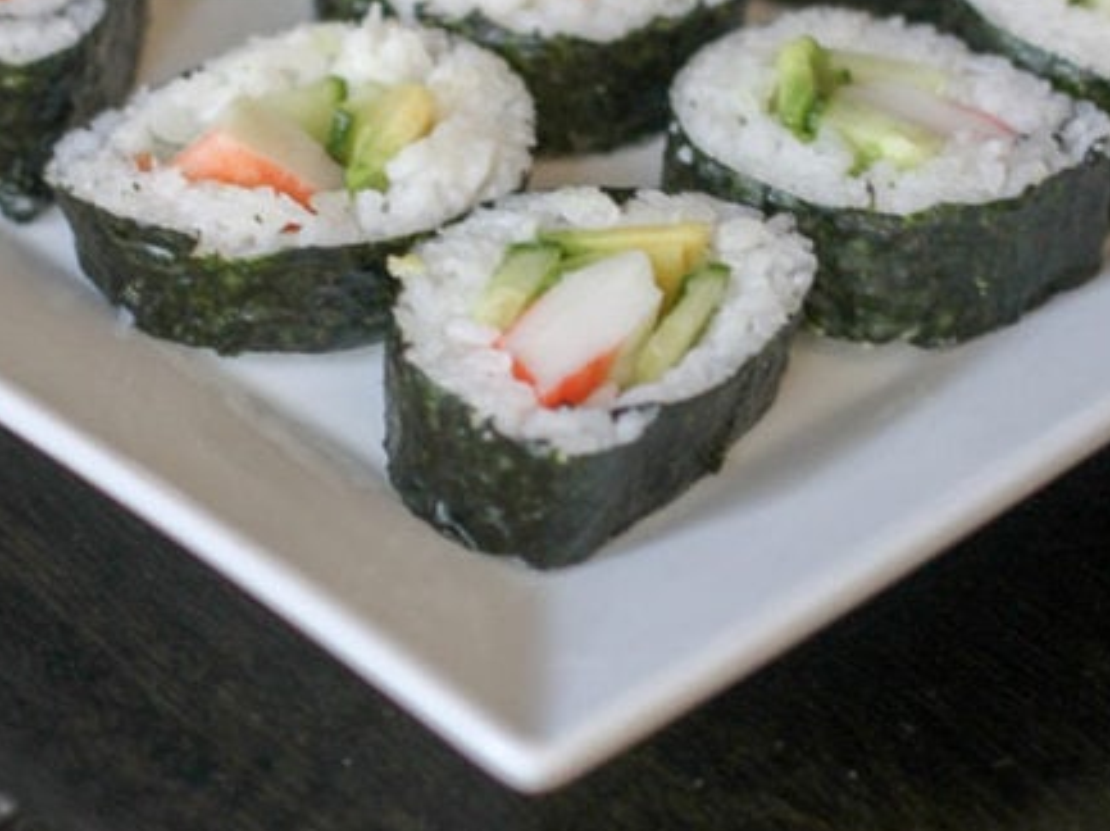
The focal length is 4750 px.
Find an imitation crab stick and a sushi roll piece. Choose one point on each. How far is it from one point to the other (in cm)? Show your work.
Imitation crab stick: pixel (583, 329), depth ≈ 44.3 cm
Sushi roll piece: pixel (285, 180), depth ≈ 46.4 cm
Gap across the image ≈ 3.3 cm
Depth gap = 46.4 − 44.3 = 2.1 cm
Distance = √(gap across the image² + depth gap²) = √(3.3² + 2.1²) = 3.9 cm
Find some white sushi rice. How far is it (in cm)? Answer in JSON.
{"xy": [337, 216], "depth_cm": 46.2}
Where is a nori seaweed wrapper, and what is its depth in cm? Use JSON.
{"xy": [929, 247], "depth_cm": 46.1}
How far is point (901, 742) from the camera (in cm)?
42.6
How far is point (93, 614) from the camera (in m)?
0.433
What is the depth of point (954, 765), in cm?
42.4
